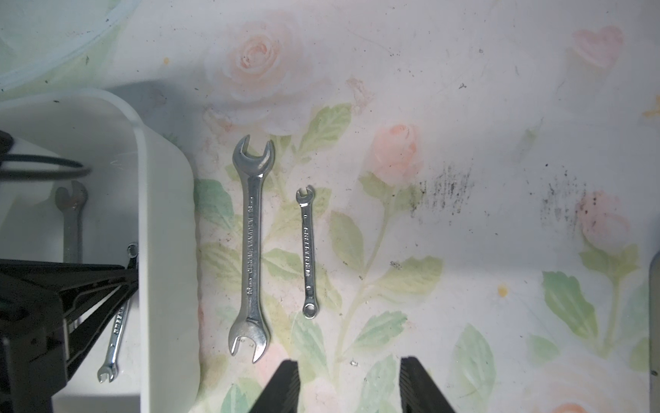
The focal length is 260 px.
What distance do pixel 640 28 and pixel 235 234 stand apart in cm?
36.3

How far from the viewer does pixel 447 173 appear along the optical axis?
0.674ft

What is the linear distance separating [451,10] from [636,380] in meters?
0.30

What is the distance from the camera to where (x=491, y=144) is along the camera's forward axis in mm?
204

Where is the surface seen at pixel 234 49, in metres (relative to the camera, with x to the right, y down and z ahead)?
(-0.089, -0.135, 0.250)

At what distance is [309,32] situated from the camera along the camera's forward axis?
241 millimetres

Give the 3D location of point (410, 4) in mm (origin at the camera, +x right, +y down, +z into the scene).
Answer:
(71, -164, 231)

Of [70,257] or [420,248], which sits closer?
[420,248]

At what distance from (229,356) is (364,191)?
0.17 meters

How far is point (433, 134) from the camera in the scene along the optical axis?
0.21m

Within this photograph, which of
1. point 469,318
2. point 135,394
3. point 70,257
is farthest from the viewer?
point 70,257

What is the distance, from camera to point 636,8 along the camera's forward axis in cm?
20.3

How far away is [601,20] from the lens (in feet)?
0.67

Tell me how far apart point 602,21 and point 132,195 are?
42.2cm

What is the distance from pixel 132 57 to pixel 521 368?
0.42m

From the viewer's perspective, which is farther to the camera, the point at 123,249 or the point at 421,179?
the point at 123,249

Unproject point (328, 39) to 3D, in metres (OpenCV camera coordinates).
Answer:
(0.000, -0.139, 0.238)

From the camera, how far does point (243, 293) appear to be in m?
0.21

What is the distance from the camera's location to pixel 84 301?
0.536ft

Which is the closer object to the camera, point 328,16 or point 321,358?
point 321,358

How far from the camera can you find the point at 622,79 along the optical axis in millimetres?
196

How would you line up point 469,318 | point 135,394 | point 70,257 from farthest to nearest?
point 70,257
point 135,394
point 469,318

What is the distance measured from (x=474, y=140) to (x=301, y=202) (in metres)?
0.15
